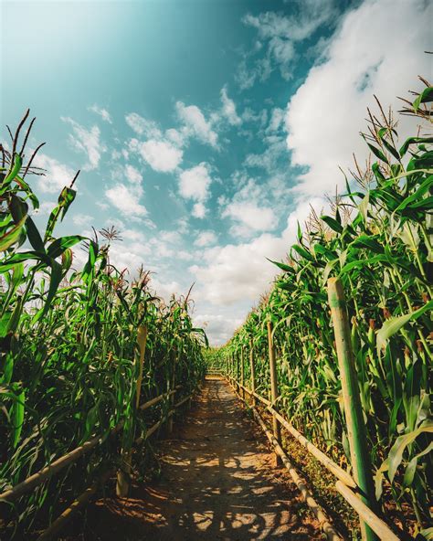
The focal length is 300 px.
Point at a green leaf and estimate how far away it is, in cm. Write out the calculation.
Position in the image: (51, 290)
Endpoints: (34, 323), (59, 264)
Apparent size = sqrt((59 - 34)^2 + (323 - 264)^2) = 64 px
True size ≈ 30.5 cm
Depth = focal length * true size / apparent size = 300 * 30.5 / 64 = 143.0 cm
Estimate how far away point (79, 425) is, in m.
2.09
